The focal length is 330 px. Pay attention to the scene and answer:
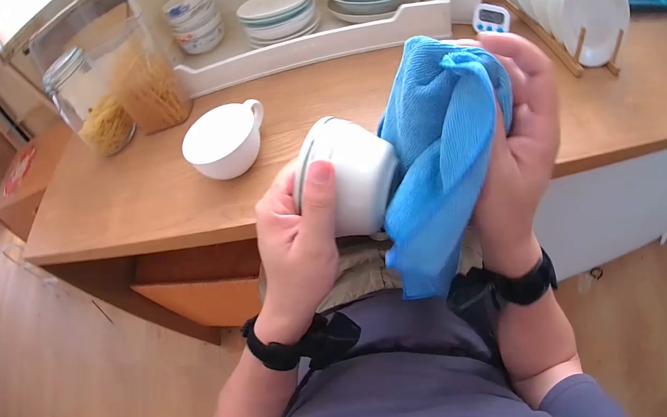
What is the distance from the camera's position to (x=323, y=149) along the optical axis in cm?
23.1

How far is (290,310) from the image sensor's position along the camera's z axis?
24.3 centimetres

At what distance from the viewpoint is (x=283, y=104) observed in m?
0.483

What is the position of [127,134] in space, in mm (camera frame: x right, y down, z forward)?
(-398, -137, 528)

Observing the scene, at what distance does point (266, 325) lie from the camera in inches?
10.15

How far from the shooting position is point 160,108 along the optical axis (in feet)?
1.591

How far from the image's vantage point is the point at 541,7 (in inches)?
15.19

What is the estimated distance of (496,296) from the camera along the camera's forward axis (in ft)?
0.781

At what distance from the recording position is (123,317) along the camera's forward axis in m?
1.315

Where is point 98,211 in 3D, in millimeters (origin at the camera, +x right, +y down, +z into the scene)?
(-394, 11, 447)

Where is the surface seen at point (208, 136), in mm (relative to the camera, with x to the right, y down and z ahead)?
(-158, -90, 387)

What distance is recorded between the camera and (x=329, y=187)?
220 millimetres
